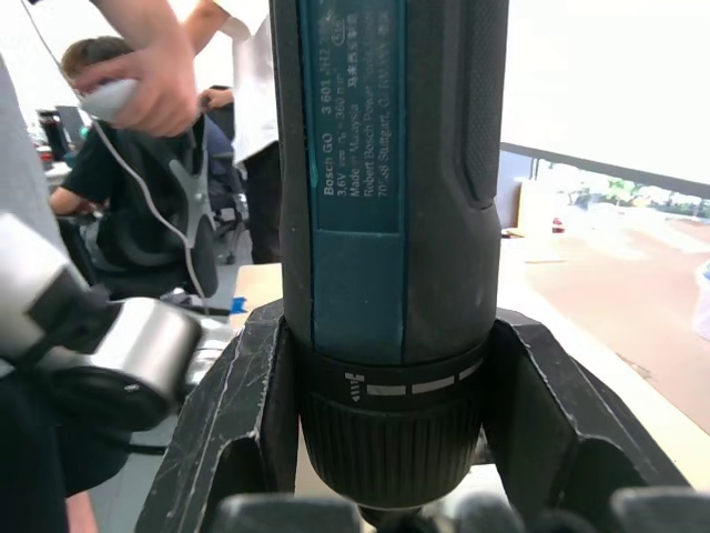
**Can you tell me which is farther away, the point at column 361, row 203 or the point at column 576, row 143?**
point at column 576, row 143

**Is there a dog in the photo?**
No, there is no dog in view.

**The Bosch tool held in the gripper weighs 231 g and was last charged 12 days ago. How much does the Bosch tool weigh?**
231 g

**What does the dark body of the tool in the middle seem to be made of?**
Plastic

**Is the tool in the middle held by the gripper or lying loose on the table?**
Held by the gripper

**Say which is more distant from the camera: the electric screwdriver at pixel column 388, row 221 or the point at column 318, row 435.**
point at column 318, row 435

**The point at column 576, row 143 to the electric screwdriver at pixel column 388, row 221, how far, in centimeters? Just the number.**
116.8

